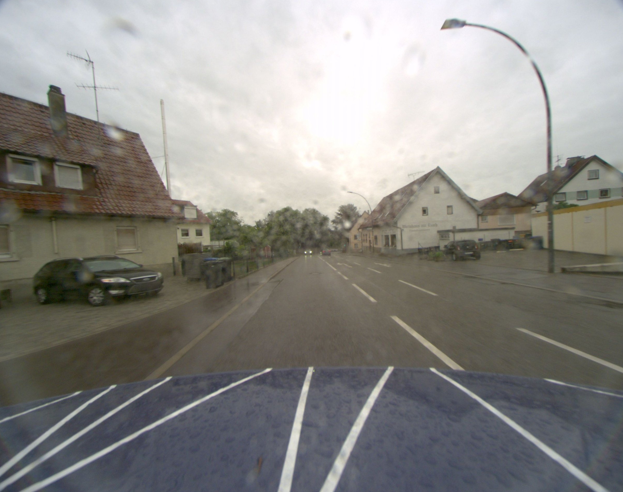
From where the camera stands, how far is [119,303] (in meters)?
6.79

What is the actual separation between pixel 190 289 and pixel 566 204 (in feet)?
123

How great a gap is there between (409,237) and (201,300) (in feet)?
87.6

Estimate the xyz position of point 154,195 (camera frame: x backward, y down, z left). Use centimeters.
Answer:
(-1397, -298, 924)

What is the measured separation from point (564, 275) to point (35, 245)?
808 inches

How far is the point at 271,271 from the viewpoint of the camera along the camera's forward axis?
1515 centimetres

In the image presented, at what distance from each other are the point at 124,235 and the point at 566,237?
1083 inches

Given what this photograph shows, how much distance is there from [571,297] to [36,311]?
1599cm

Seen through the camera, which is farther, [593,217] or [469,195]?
[469,195]

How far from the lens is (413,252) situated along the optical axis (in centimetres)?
2911

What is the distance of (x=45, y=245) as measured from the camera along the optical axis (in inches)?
379

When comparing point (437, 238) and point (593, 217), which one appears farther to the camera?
point (437, 238)

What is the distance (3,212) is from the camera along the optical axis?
847 centimetres

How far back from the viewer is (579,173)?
29555 mm

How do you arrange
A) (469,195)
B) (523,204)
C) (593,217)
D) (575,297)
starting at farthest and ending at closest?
(469,195)
(523,204)
(593,217)
(575,297)

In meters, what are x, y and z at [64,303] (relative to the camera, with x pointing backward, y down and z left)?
(-7.57, 1.85, 7.92)

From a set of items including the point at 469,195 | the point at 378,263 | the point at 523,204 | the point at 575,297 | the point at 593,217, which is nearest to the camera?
the point at 575,297

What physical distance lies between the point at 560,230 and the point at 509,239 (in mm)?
4394

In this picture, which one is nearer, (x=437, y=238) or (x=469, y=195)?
(x=437, y=238)

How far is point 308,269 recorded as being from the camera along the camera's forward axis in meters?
17.4

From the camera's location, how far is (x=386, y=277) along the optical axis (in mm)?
11765

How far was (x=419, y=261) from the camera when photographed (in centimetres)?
2012

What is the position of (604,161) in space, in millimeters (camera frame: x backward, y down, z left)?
(-28764, -10151, -35459)
